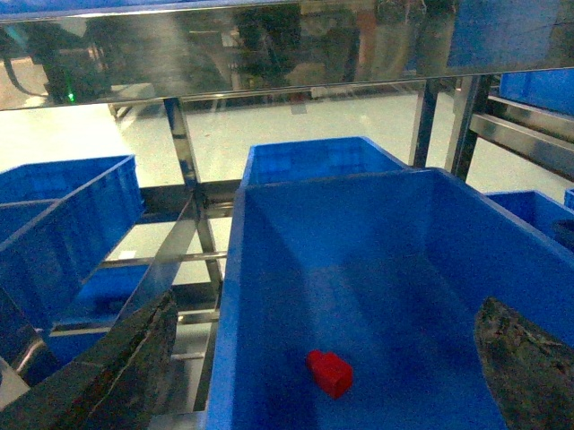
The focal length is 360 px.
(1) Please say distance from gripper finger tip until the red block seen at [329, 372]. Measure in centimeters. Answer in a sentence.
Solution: Distance from the claw tips to the red block seen at [329, 372] is estimated at 34.7 cm.
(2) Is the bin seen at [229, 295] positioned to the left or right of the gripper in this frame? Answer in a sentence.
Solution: With the gripper as reference, the bin seen at [229, 295] sits to the left.
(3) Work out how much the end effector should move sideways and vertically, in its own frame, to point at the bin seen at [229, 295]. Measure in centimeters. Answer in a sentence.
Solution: To line the gripper up with the bin seen at [229, 295] in its own frame, it should move 7.0 cm left and 16.0 cm down.
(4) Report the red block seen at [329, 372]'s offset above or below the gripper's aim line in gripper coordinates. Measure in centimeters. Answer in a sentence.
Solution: In gripper coordinates, the vertical correction needed to align with the red block seen at [329, 372] is 28.6 cm down.
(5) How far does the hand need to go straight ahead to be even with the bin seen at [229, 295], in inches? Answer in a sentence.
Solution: Only counting the approach direction, the bin seen at [229, 295] is forward of the fingertip plane by 7.2 in.
